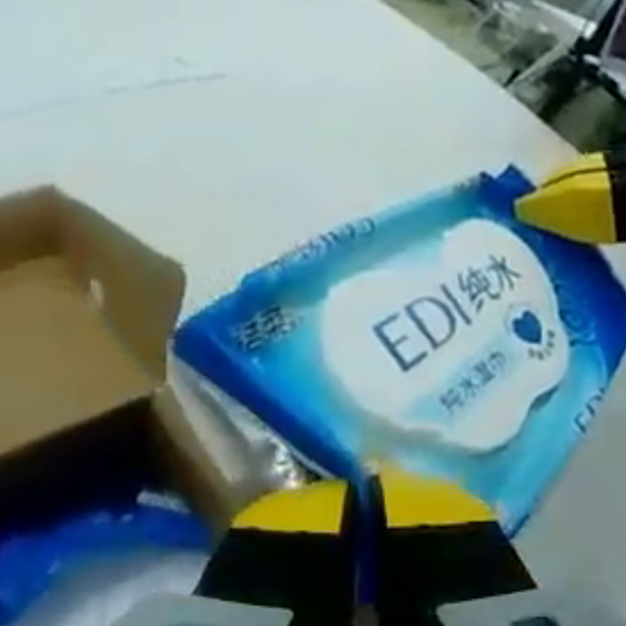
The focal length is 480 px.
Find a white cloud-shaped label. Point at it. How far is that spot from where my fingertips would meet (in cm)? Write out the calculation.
Where the fingertips would meet: pixel (356, 447), depth ≈ 12.4 cm
White cloud-shaped label: pixel (442, 344), depth ≈ 15.3 cm
Forward = object depth - fingertip depth = 15.3 - 12.4 = 2.9 cm
Right of the fingertips ≈ 2.8 cm
Down from the fingertips ≈ -2.4 cm
Distance = √(forward² + right² + down²) = √(2.9² + 2.8² + (-2.4)²) = 4.7 cm
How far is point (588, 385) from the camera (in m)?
0.174
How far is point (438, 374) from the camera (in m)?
0.146
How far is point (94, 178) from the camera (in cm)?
29.4
